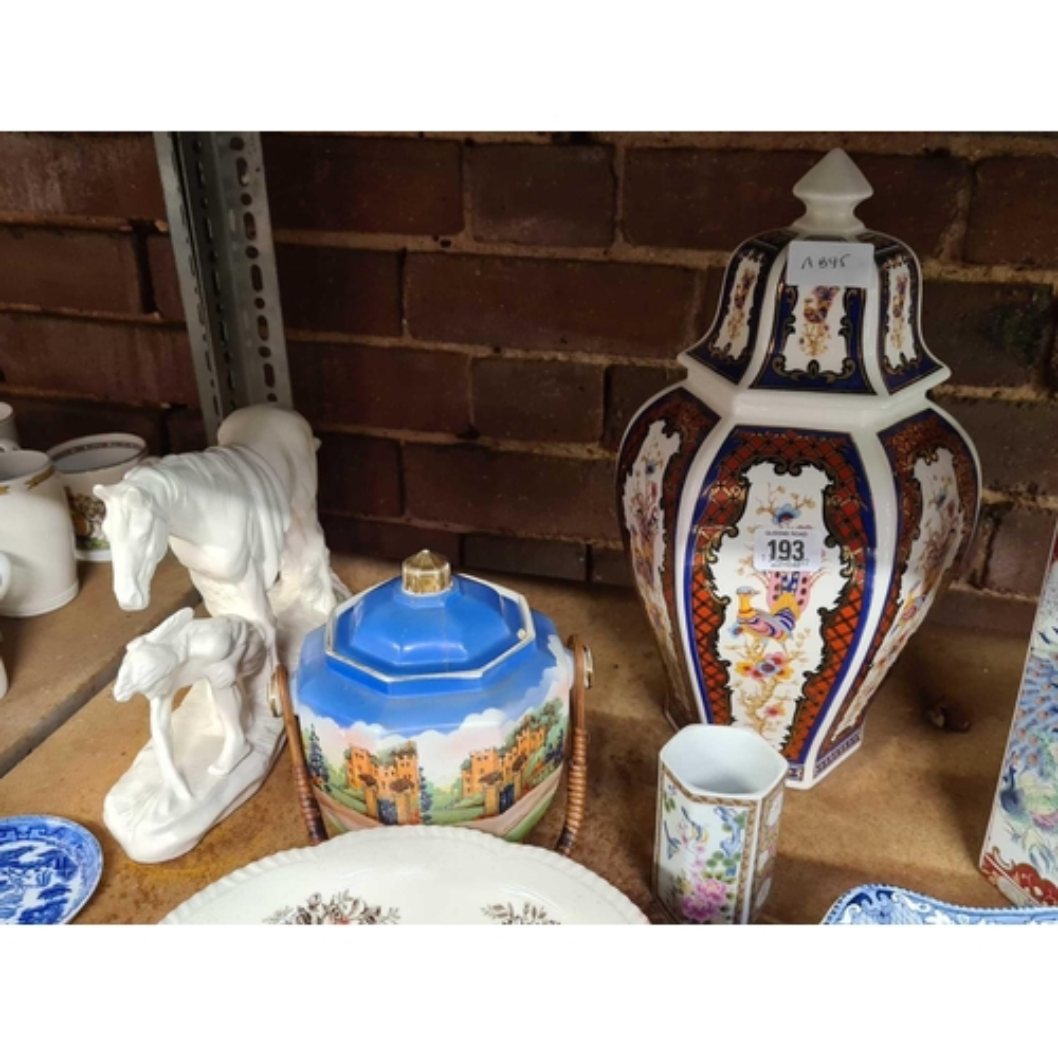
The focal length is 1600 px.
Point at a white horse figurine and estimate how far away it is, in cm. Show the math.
Location: (227, 519)
Endpoints: (108, 540), (314, 504)
Apparent size = √((314 − 108)² + (540 − 504)²) = 209 px
True size ≈ 11.7 cm
Depth = focal length × true size ÷ apparent size = 1600 × 11.7 ÷ 209 = 89.6 cm
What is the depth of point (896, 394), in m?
0.853
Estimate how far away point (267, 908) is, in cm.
80.4
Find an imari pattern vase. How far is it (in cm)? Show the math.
Location: (800, 487)
Endpoints: (788, 779), (838, 151)
Apparent size = √((838 − 788)² + (779 − 151)²) = 630 px
True size ≈ 33.8 cm
Depth = focal length × true size ÷ apparent size = 1600 × 33.8 ÷ 630 = 85.8 cm
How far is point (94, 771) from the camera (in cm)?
92.8
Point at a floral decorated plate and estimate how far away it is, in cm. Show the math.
Location: (411, 885)
Endpoints: (161, 923), (627, 898)
Apparent size = √((627 − 161)² + (923 − 898)²) = 467 px
True size ≈ 23.6 cm
Depth = focal length × true size ÷ apparent size = 1600 × 23.6 ÷ 467 = 80.9 cm
